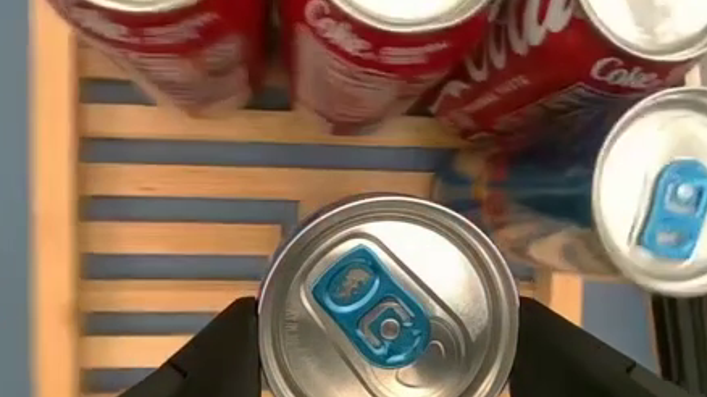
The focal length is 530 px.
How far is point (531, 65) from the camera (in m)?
0.157
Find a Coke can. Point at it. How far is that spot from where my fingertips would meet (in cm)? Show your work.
Where the fingertips would meet: at (381, 325), depth ≈ 10.9 cm
Coke can: at (384, 0), depth ≈ 12.9 cm
Forward = object depth - fingertip depth = 12.9 - 10.9 = 2.0 cm
Right of the fingertips ≈ 0.3 cm
Down from the fingertips ≈ -7.7 cm
Straight-line distance = √(forward² + right² + down²) = √(2.0² + 0.3² + (-7.7)²) = 8.0 cm
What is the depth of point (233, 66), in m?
0.169
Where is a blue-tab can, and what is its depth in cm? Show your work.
Position in the image: (388, 305)
Edge pixels: (260, 325), (517, 325)
Size in pixels = 517 - 260 = 257 px
Physical size ≈ 4.6 cm
Distance = focal length × physical size / size in pixels = 530 × 4.6 / 257 = 9.5 cm
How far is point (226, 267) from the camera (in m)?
0.247
